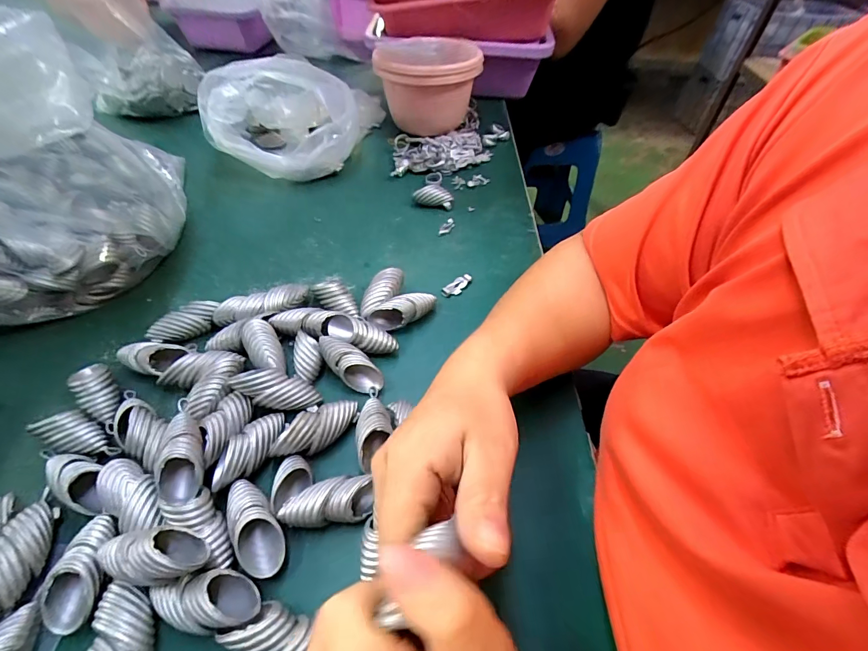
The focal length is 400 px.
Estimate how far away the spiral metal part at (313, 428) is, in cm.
28.3
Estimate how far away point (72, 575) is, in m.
0.214
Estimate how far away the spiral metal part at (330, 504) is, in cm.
25.5
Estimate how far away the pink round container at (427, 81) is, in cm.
55.3
